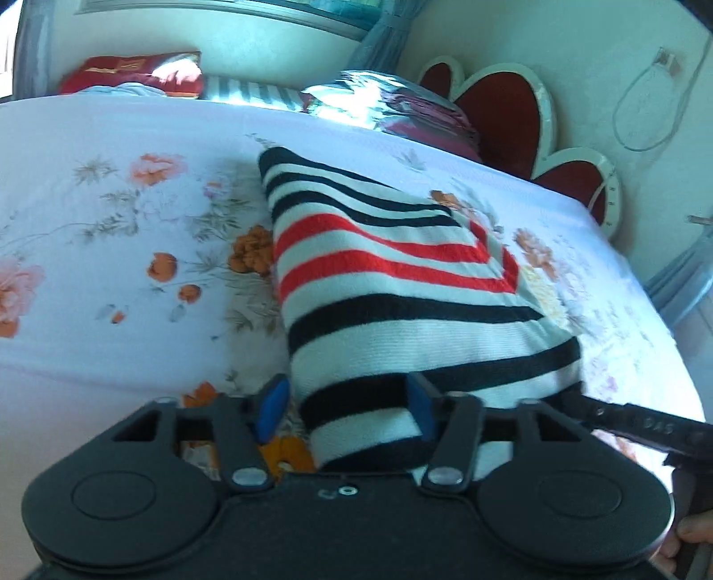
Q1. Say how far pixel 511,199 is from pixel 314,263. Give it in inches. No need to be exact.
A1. 20 inches

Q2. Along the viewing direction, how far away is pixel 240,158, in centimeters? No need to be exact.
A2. 31 centimeters

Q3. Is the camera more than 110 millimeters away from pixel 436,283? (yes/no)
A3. yes

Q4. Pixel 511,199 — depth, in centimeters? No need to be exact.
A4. 54 centimeters

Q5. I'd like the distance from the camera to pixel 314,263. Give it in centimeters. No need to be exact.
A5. 18 centimeters

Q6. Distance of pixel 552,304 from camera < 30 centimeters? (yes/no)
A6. no

